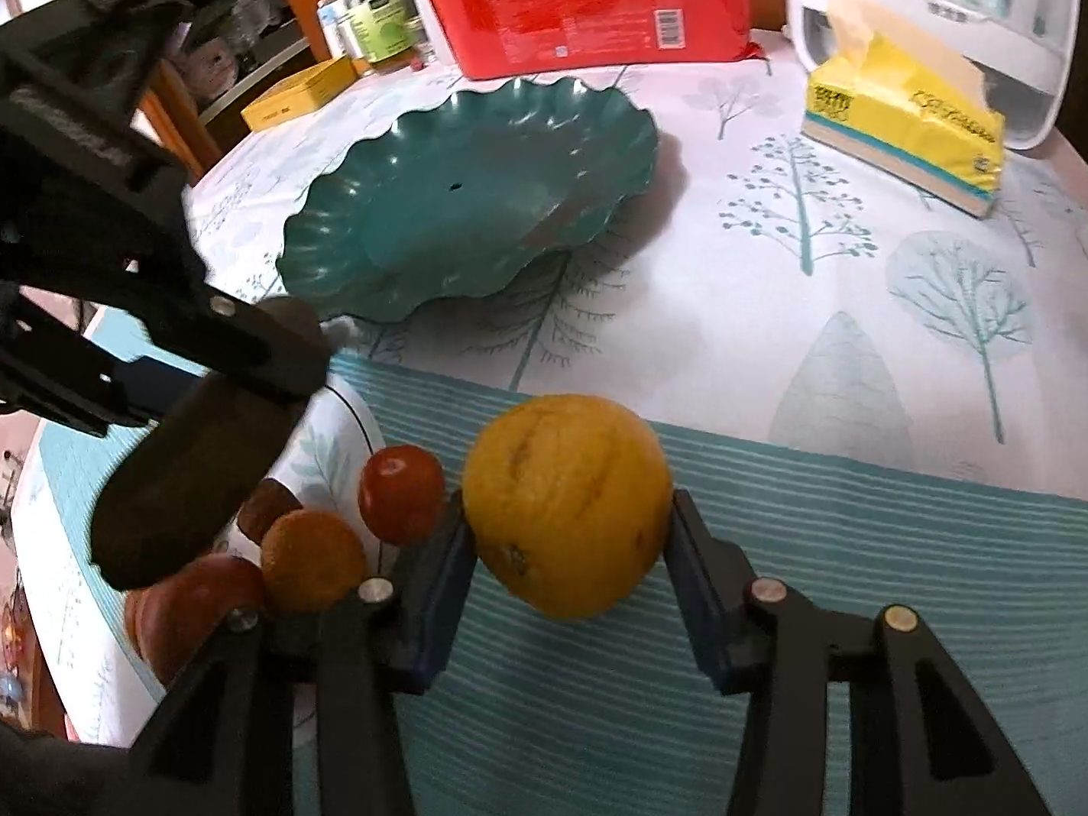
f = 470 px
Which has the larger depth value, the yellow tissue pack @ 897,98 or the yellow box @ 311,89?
The yellow box

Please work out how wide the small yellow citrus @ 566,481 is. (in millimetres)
Roughly 46 millimetres

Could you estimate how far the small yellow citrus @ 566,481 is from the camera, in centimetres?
Roughly 9.4 centimetres

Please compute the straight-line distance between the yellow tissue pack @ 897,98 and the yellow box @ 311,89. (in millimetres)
Roughly 652 millimetres

